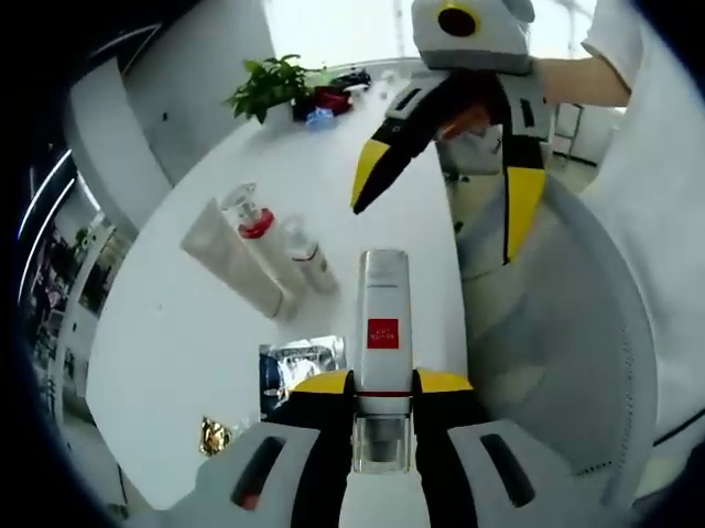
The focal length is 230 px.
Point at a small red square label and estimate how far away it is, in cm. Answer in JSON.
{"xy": [382, 325], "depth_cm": 11.4}
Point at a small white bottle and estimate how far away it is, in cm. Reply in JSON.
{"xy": [304, 250], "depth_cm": 24.1}
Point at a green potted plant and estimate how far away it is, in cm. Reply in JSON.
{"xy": [264, 88], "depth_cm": 62.8}
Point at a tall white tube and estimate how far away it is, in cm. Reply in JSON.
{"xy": [228, 256], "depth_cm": 19.1}
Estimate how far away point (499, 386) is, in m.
0.20
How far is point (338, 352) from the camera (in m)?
0.27
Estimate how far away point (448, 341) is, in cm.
25.7
